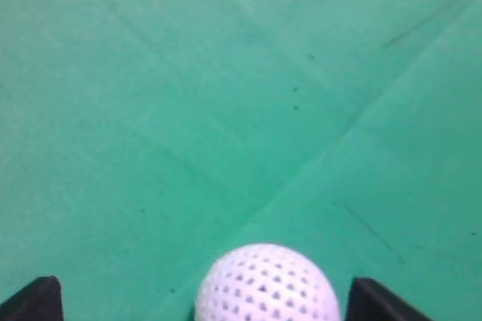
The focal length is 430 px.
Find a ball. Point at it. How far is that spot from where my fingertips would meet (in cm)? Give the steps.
Where the fingertips would meet: pixel (208, 310), depth ≈ 12.0 cm
Ball: pixel (268, 317), depth ≈ 10.8 cm
Forward = object depth − fingertip depth = 10.8 − 12.0 = -1.2 cm
Right of the fingertips ≈ 1.5 cm
Down from the fingertips ≈ -0.1 cm
Straight-line distance = √(forward² + right² + down²) = √((-1.2)² + 1.5² + (-0.1)²) = 1.9 cm
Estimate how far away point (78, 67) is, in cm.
14.2
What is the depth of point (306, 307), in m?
0.110
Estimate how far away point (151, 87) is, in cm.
14.4
